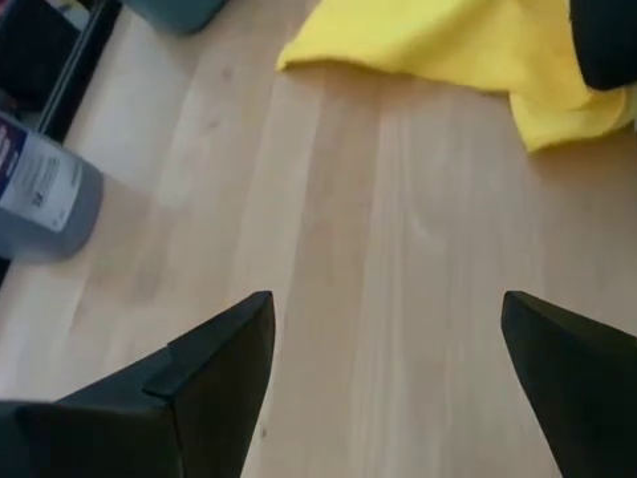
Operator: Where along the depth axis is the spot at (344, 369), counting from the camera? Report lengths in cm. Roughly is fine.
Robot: 23
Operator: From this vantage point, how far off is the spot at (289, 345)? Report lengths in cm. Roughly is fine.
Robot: 25
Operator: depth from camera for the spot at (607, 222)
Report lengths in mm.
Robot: 196
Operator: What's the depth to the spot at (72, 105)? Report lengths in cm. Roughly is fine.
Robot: 48
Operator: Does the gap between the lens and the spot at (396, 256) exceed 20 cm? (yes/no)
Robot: Yes
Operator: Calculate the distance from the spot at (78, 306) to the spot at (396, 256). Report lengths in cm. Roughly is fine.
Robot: 25
